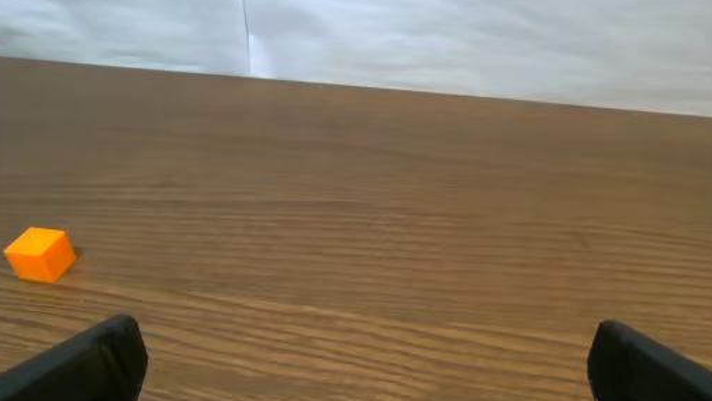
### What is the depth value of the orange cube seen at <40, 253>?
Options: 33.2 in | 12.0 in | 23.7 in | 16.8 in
12.0 in

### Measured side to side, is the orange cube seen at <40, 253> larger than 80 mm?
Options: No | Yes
No

